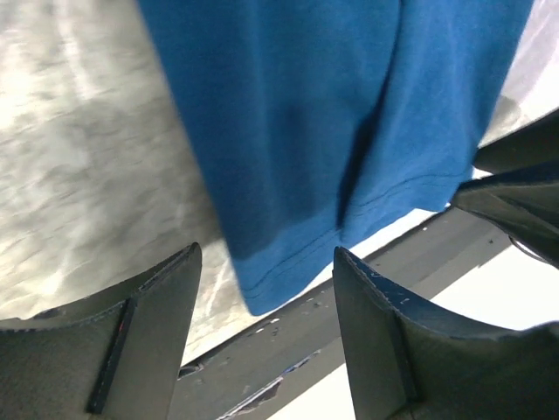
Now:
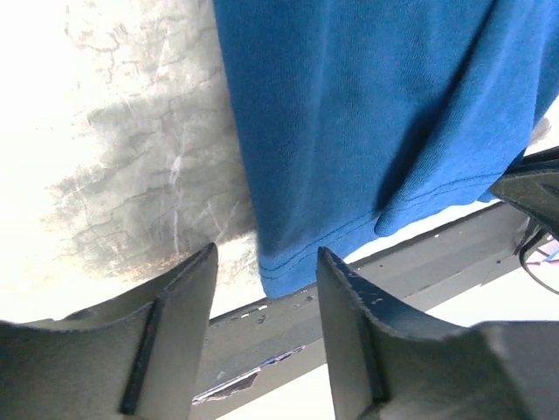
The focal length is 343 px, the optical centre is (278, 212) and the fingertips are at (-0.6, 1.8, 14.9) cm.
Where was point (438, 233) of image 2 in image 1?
[426, 226]
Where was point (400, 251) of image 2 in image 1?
[392, 249]
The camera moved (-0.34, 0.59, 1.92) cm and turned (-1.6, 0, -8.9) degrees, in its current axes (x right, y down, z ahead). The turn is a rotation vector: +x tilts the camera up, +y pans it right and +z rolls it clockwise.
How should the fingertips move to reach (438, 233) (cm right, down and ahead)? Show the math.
In image 1: (426, 226)
Lens distortion: small, but the shift is too small to rely on once the turn is undone
Depth by eye ~ 23.8 cm
Right of the camera = (x - centre x) * depth / focal length = (438 - 278) * 23.8 / 343 = 11.1 cm
Down from the camera = (y - centre y) * depth / focal length = (233 - 212) * 23.8 / 343 = 1.5 cm
Offset = (right, down, depth) - fingertips = (11.1, 1.5, 23.8) - (-0.6, 1.8, 14.9) = (11.7, -0.3, 8.9) cm
Between the fingers? no
